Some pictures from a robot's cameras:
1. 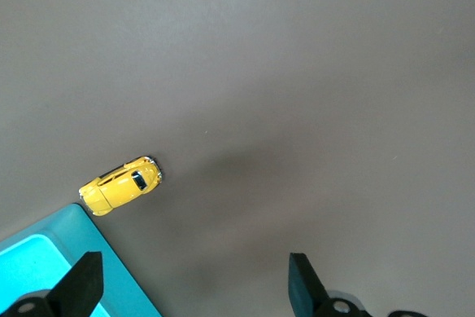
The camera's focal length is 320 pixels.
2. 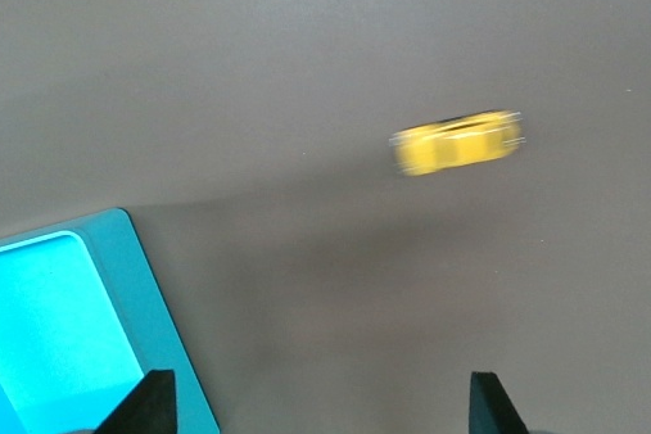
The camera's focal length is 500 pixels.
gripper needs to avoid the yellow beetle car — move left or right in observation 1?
Right

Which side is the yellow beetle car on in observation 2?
Right

